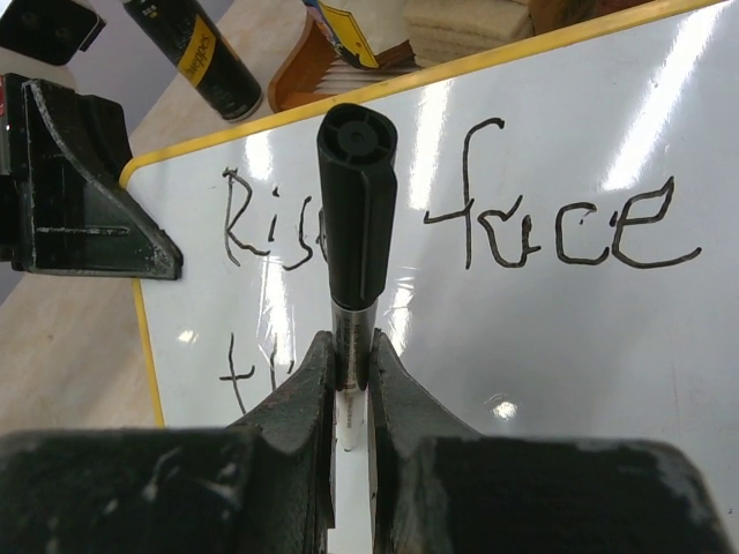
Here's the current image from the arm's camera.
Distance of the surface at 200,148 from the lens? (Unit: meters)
About 0.217 m.
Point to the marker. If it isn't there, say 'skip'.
358,207
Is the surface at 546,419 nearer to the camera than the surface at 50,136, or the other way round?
The surface at 546,419.
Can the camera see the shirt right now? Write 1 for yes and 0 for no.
0
